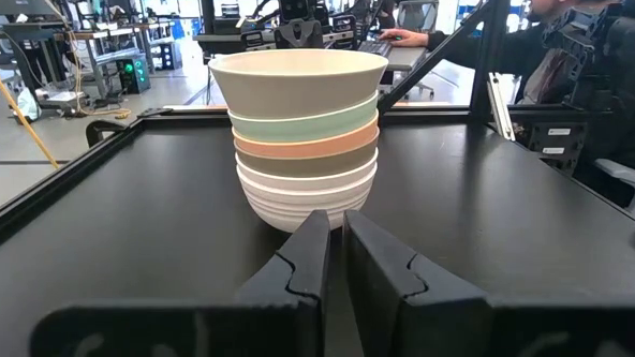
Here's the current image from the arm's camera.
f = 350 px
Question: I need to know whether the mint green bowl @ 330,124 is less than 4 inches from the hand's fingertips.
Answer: no

